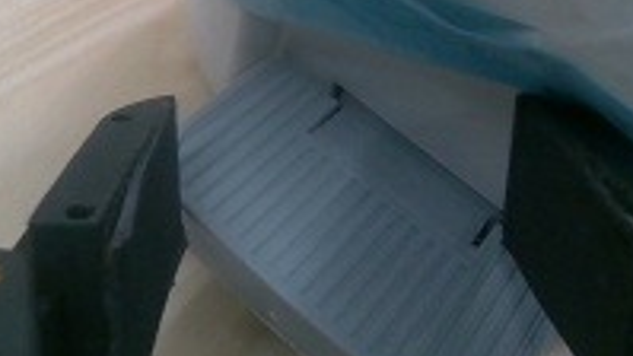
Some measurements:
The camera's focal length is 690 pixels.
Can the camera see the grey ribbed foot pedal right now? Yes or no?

Yes.

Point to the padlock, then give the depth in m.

Padlock not visible.

